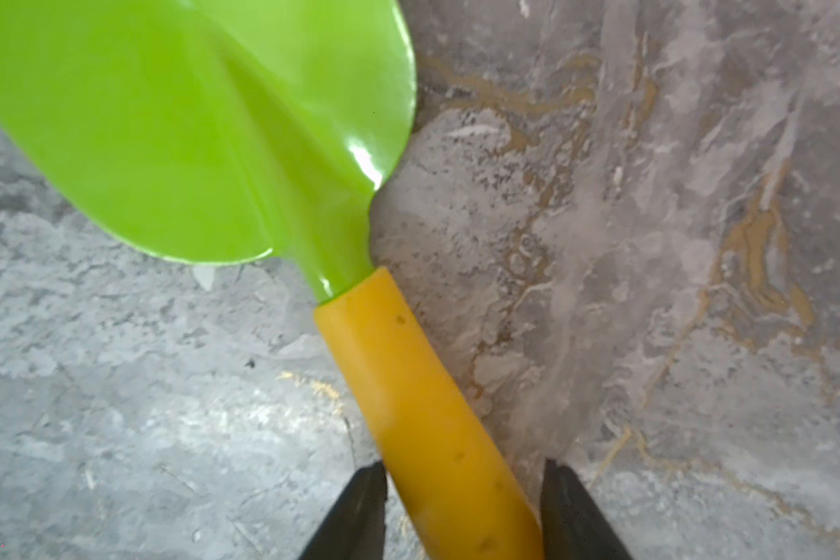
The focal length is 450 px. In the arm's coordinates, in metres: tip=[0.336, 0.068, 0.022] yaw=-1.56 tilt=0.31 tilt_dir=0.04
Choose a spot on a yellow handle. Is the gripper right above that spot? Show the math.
Yellow handle: at (455, 484)
Spot straight below the gripper: (470, 490)
Gap right in the image ≈ -0.003 m
Gap up in the image ≈ 0.008 m
Image right, in the arm's axes = (cos(yaw), sin(yaw)) = (cos(-1.56), sin(-1.56)) = (0.011, -1.000)
Image up, in the arm's axes = (-sin(yaw), cos(yaw)) = (1.000, 0.011)
Move = gap right × image right + gap up × image up = -0.003 × (0.011, -1.000) + 0.008 × (1.000, 0.011) = (0.008, 0.003) m
Goal = tip + move = (0.336, 0.068) + (0.008, 0.003) = (0.344, 0.071) m
Length of the move = √(0.008² + 0.003²) = 0.009 m
Lined up (within 0.02 m)? 0.009 < 0.02, so yes
